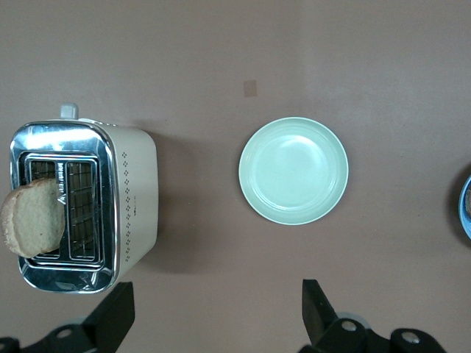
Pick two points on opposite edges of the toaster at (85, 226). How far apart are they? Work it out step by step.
Real span ≈ 24.6 cm
Edge pixels: (82, 118), (88, 293)
Span in pixels = √((88 − 82)² + (293 − 118)²) = 175 px
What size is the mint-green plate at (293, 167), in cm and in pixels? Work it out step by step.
Real span ≈ 19.8 cm
Edge pixels: (241, 188), (345, 153)
Span in pixels = √((345 − 241)² + (188 − 153)²) = 110 px
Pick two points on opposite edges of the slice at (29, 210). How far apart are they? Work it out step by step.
Real span ≈ 9.6 cm
Edge pixels: (22, 186), (43, 252)
Span in pixels = √((43 − 22)² + (252 − 186)²) = 69 px
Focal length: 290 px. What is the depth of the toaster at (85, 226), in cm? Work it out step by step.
Depth = focal length × real span / span in pixels = 290 × 24.6 / 175 = 40.8 cm
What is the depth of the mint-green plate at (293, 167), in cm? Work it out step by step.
Depth = focal length × real span / span in pixels = 290 × 19.8 / 110 = 52.2 cm
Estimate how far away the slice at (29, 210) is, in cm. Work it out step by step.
Depth = focal length × real span / span in pixels = 290 × 9.6 / 69 = 40.3 cm
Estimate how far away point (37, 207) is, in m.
0.38
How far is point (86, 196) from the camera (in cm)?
41.6
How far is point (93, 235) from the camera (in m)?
0.40
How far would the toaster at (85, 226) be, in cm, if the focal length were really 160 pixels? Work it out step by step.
Depth = focal length × real span / span in pixels = 160 × 24.6 / 175 = 22.5 cm
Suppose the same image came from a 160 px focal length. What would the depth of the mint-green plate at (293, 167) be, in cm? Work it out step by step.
Depth = focal length × real span / span in pixels = 160 × 19.8 / 110 = 28.8 cm
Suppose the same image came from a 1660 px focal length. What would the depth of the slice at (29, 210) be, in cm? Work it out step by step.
Depth = focal length × real span / span in pixels = 1660 × 9.6 / 69 = 231.0 cm
